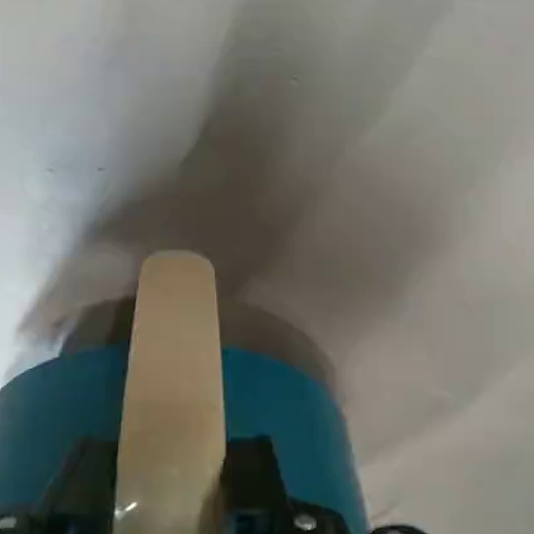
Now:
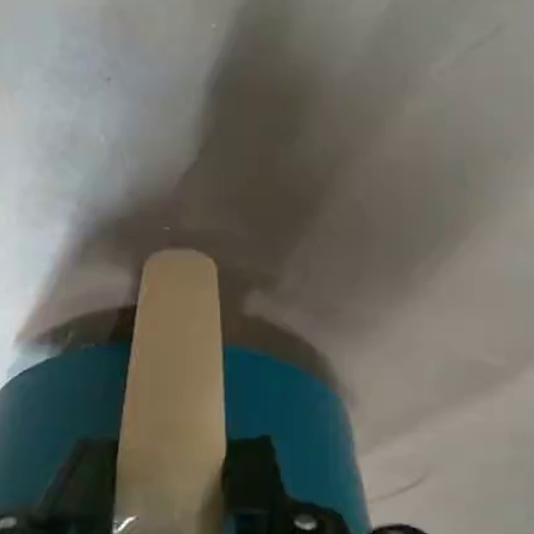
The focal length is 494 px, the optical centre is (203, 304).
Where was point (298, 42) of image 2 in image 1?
[249, 145]
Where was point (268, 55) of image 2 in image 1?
[226, 154]
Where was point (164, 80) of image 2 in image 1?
[144, 173]
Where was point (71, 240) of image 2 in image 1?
[67, 298]
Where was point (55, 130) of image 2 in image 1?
[55, 211]
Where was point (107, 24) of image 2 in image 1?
[98, 134]
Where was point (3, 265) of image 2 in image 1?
[7, 319]
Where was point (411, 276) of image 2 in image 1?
[358, 324]
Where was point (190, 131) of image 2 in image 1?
[165, 211]
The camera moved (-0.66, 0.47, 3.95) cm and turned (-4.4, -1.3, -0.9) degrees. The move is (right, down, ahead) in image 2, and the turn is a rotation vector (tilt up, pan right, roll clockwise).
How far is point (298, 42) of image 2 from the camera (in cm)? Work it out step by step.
Match in image 1: (249, 145)
Lens distortion: small
With the camera's turn undone = (249, 145) rotated by (4.4, 1.3, 0.9) degrees = (265, 102)
Parallax in y = 102 − 42 = 60 px
Pixels from centre = 102 − 304 = -202 px
Depth = (focal length × move down − pixels from centre × move ahead) / parallax = (494 × 0.47 − (-202) × 3.95) / 60 = (232.18 − (-797.9)) / 60 = 1030.08 / 60 = 17.2 cm
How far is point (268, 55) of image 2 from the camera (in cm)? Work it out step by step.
Match in image 1: (226, 154)
Lens distortion: small
With the camera's turn undone = (226, 154) rotated by (4.4, 1.3, 0.9) degrees = (241, 112)
Parallax in y = 112 − 55 = 57 px
Pixels from centre = 112 − 304 = -192 px
Depth = (focal length × move down − pixels from centre × move ahead) / parallax = (494 × 0.47 − (-192) × 3.95) / 57 = (232.18 − (-758.4)) / 57 = 990.58 / 57 = 17.4 cm
